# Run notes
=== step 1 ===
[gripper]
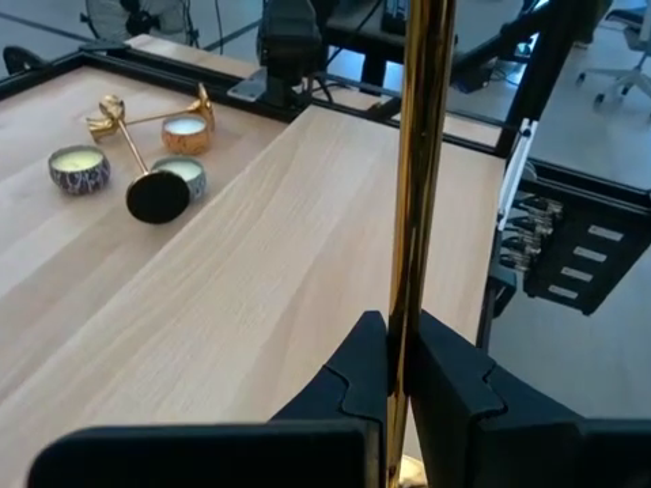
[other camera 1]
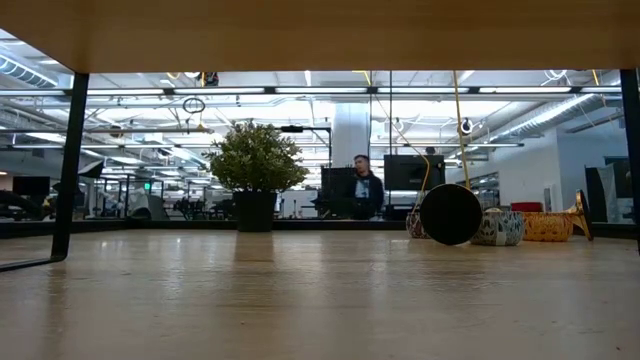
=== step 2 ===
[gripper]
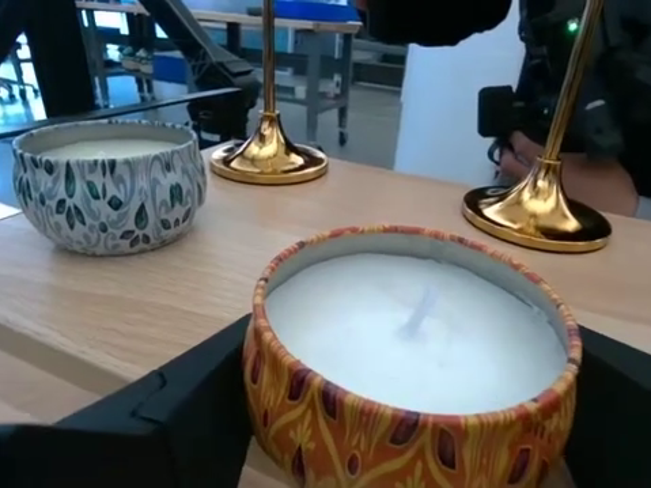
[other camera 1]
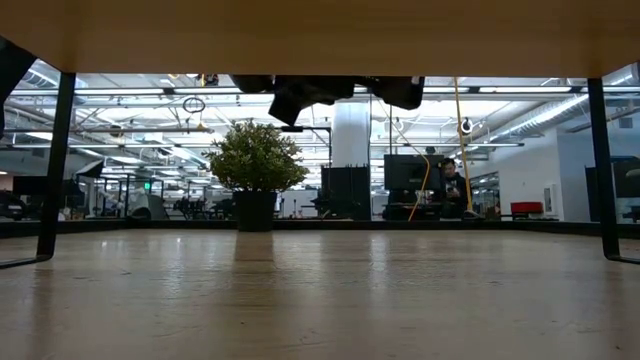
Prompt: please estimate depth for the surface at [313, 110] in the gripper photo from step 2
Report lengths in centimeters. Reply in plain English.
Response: Seen from the camera, the surface at [313, 110] in the gripper photo from step 2 lies at a depth of 350.3 cm.

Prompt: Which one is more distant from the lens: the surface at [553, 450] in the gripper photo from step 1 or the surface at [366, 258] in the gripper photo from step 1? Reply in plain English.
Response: Depth comparison of the surface at [553, 450] in the gripper photo from step 1 and the surface at [366, 258] in the gripper photo from step 1: the farther is the surface at [366, 258] in the gripper photo from step 1.

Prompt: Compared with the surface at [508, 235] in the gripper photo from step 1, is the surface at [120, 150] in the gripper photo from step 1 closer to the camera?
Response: Yes.

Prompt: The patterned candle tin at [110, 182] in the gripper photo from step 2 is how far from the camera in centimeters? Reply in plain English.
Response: The range from the camera to the patterned candle tin at [110, 182] in the gripper photo from step 2 is 13.8 cm.

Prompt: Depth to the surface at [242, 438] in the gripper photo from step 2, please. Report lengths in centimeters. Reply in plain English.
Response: The surface at [242, 438] in the gripper photo from step 2 lies at roughly 8.8 cm from the camera.

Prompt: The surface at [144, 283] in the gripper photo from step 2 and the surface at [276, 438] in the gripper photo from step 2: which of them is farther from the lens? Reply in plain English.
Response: Depth comparison of the surface at [144, 283] in the gripper photo from step 2 and the surface at [276, 438] in the gripper photo from step 2: the farther is the surface at [144, 283] in the gripper photo from step 2.

